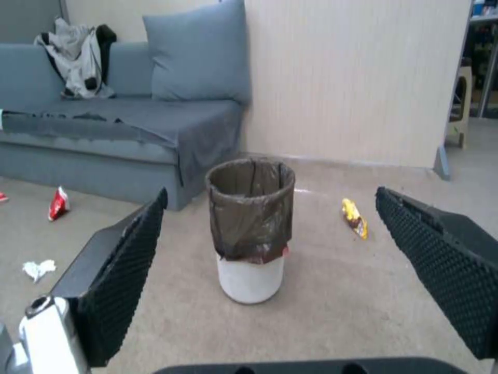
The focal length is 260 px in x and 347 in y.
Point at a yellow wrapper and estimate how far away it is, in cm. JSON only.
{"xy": [355, 219], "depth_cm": 103.6}
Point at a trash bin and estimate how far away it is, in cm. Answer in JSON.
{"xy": [249, 190], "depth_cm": 83.0}
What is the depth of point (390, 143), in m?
1.564
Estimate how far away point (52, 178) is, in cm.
143.1
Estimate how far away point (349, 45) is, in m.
1.466
